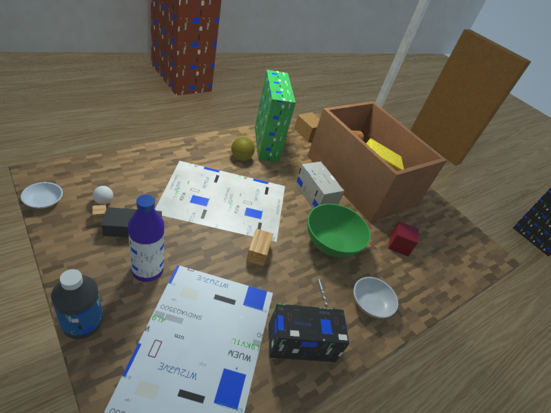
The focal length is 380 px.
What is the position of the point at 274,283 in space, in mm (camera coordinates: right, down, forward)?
(-2, 167, 825)

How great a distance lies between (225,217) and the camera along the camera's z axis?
3.058 ft

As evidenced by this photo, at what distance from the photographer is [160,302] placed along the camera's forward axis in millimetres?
738

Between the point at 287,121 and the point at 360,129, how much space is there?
30.0cm

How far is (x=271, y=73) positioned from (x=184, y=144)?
321mm

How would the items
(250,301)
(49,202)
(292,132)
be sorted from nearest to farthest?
(250,301) → (49,202) → (292,132)

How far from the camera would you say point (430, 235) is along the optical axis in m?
1.047

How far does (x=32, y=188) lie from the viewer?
2.797ft

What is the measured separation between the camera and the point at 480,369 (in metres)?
1.788

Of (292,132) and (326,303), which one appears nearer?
(326,303)

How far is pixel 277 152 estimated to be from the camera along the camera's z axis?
1.112 meters

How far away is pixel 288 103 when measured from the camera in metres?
1.003

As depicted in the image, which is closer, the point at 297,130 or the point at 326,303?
the point at 326,303

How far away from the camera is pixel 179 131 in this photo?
2.614 metres

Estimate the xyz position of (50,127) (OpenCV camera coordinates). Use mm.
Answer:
(-1383, -485, 2359)

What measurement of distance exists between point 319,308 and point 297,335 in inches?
2.89

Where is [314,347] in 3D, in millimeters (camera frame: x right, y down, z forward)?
(69, 252, 683)

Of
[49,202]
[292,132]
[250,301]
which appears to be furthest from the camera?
[292,132]

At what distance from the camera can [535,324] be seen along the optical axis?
2.057 m

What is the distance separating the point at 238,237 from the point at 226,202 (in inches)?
4.62

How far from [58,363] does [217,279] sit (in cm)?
102.4

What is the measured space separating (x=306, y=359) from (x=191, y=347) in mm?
213

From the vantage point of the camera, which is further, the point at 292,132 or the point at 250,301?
the point at 292,132
